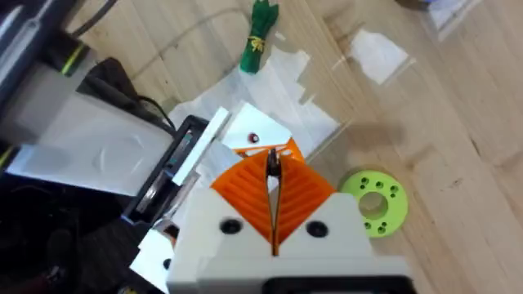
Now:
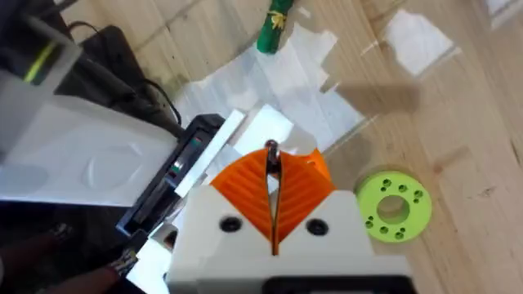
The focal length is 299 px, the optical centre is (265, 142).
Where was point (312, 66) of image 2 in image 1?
[290, 82]
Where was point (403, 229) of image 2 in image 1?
[384, 224]
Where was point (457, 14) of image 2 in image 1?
[409, 30]
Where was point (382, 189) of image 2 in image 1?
[362, 187]
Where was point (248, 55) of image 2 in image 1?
[232, 75]
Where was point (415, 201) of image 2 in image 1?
[392, 196]
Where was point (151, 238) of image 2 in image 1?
[152, 229]
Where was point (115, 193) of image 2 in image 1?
[121, 181]
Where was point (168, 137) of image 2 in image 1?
[165, 134]
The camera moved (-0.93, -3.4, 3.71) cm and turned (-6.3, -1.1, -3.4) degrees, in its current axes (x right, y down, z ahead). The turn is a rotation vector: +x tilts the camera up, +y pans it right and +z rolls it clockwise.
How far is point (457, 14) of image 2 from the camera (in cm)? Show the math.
In image 1: (409, 30)
Lens distortion: small
Corrected for the turn = (409, 30) rotated by (6.3, 1.1, 3.4) degrees = (431, -1)
Disparity in x = 431 - 457 = -26 px
Pixels from centre = 431 - 265 = 166 px
Depth = (focal length * move right - pixels from centre * move ahead) / disparity = (299 * (-0.93) - 166 * 3.71) / (-26) = (-278.07 - 615.86) / (-26) = -893.93 / (-26) = 34.4 cm
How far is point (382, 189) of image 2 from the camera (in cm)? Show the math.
In image 1: (362, 187)
Lens distortion: small
Corrected for the turn = (362, 187) rotated by (6.3, 1.1, 3.4) degrees = (365, 160)
Disparity in y = 160 - 189 = -29 px
Pixels from centre = 160 - 142 = 18 px
Depth = (focal length * move down - pixels from centre * move ahead) / disparity = (299 * (-3.4) - 18 * 3.71) / (-29) = (-1016.6 - 66.78) / (-29) = -1083.38 / (-29) = 37.4 cm
